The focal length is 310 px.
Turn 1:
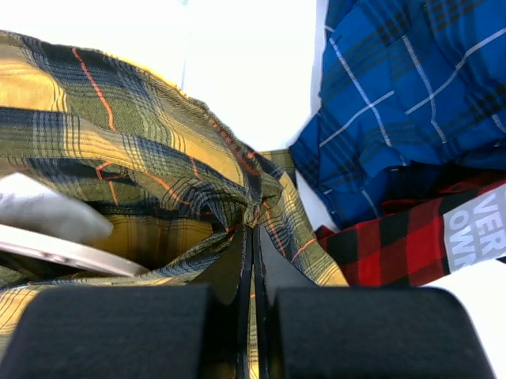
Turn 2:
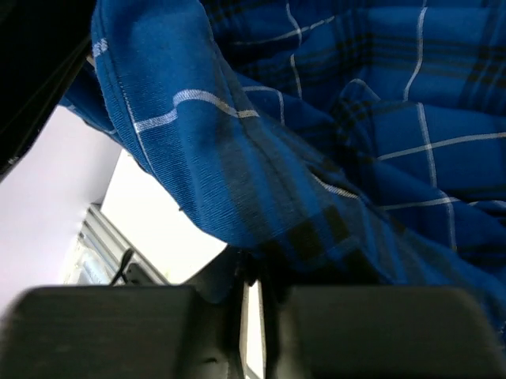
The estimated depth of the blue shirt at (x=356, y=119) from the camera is 10.3 in.
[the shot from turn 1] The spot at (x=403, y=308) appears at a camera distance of 1.3 in.
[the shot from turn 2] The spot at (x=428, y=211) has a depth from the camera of 8.6 in.
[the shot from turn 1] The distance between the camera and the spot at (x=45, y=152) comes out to 7.2 in.
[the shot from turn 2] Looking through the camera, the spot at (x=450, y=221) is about 8.3 in away.
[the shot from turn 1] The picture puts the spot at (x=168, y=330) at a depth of 1.4 in.
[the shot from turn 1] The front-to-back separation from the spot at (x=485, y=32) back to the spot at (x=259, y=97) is 8.2 in.
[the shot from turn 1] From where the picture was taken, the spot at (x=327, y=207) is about 16.0 in away.
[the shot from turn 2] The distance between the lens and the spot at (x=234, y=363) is 3.5 in.
